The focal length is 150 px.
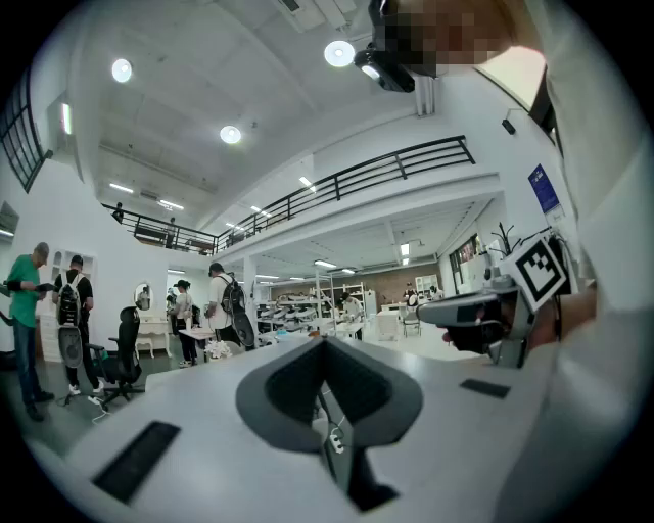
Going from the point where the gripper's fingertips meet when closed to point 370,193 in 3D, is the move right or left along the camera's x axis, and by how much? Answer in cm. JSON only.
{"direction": "right", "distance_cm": 73.0}

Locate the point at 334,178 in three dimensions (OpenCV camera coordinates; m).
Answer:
(0.202, -1.742, 2.970)

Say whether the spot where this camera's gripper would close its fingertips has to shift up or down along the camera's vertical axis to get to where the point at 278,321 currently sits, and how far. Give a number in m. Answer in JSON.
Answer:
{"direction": "down", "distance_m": 1.235}

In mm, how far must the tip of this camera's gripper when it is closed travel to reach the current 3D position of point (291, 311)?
3381

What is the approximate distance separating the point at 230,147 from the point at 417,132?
16.763 feet

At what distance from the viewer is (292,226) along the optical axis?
117.73 inches

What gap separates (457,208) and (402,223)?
1.23 meters

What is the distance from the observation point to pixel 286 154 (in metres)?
3.79

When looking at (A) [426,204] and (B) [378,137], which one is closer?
(A) [426,204]

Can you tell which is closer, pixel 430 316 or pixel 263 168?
pixel 430 316

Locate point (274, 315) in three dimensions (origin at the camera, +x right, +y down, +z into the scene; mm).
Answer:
(-1141, 1213, 3274)

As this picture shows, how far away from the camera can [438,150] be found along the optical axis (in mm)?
2055

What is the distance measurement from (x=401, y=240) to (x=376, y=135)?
2.77 metres

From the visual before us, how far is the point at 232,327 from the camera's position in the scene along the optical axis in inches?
76.31

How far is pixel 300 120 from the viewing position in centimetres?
314.1

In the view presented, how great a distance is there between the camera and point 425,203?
197.5cm

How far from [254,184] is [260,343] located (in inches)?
186.53

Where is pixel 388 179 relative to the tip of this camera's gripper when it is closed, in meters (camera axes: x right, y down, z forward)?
(1.145, -1.545, 2.357)

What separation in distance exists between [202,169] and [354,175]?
5355 mm

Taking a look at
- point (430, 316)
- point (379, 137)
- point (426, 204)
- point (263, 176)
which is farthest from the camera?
point (263, 176)

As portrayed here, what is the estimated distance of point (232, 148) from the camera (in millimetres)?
3730

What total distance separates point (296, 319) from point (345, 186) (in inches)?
110.99

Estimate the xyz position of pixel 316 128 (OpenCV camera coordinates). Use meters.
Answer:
(-0.226, -3.480, 3.257)

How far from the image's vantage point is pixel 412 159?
7.590 feet

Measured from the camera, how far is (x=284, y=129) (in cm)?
335.7

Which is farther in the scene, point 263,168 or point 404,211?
point 263,168

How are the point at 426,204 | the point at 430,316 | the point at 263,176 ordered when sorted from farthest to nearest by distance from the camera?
the point at 263,176, the point at 426,204, the point at 430,316
